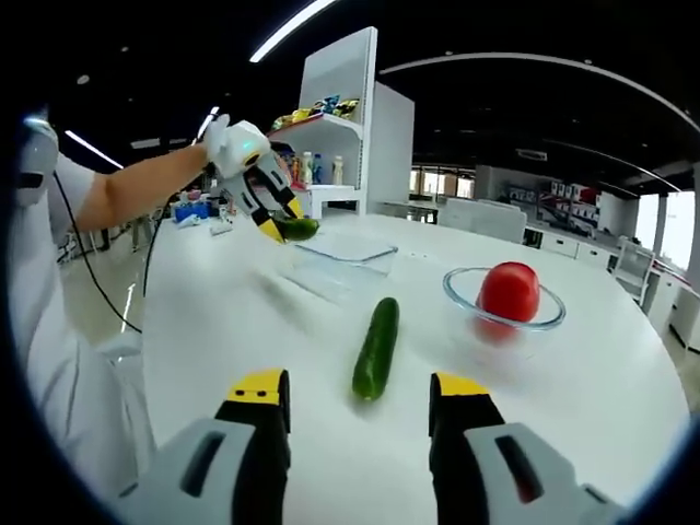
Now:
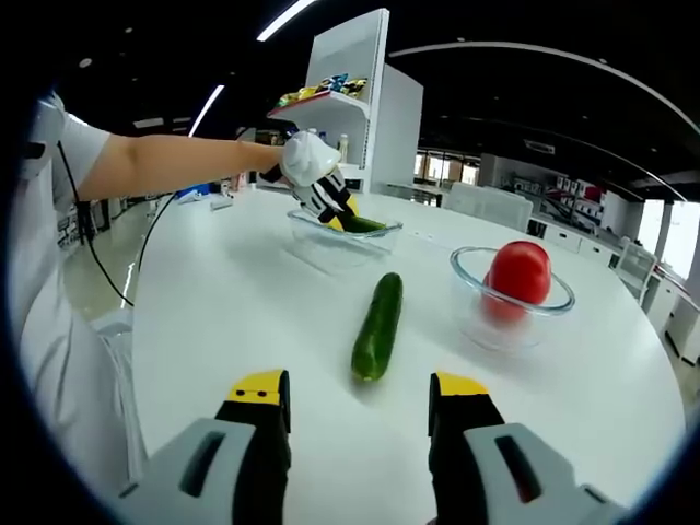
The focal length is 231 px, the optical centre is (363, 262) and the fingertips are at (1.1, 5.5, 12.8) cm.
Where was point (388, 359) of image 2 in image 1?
[386, 379]
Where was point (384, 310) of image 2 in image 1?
[381, 334]
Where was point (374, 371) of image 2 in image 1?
[373, 391]
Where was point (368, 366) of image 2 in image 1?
[367, 387]
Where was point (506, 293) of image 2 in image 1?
[496, 314]
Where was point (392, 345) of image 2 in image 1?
[389, 365]
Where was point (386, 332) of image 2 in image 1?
[383, 355]
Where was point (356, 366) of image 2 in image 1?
[356, 387]
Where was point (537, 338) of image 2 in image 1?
[532, 350]
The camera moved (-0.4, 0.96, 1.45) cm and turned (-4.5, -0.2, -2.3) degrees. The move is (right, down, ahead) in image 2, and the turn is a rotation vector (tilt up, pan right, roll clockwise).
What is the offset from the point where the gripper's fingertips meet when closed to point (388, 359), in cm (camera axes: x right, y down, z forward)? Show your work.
In image 1: (386, 379)
Lens distortion: small
With the camera's turn undone = (386, 379) rotated by (4.5, 0.2, 2.3) degrees = (382, 358)
Disparity in x = 382 − 388 = -6 px, too small to triangulate
Depth ≈ 16.7 cm
Right of the camera ≈ 2.0 cm
Down from the camera ≈ 7.5 cm
Offset = (right, down, depth) − fingertips = (2.0, 7.5, 16.7) − (1.1, 5.5, 12.8) = (0.9, 2.0, 3.9) cm
Between the fingers? no
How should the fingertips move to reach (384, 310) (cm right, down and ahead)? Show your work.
In image 1: (381, 334)
Lens distortion: small
With the camera's turn undone = (381, 334) rotated by (4.5, 0.2, 2.3) degrees = (379, 315)
Disparity in x = 379 − 384 = -5 px, too small to triangulate
Depth ≈ 21.1 cm
Right of the camera = (x − centre x) × depth ÷ focal length = (384 − 363) × 21.1 ÷ 231 = 1.9 cm
Down from the camera = (y − centre y) × depth ÷ focal length = (310 − 262) × 21.1 ÷ 231 = 4.4 cm
Offset = (right, down, depth) − fingertips = (1.9, 4.4, 21.1) − (1.1, 5.5, 12.8) = (0.8, -1.1, 8.3) cm
Between the fingers? no
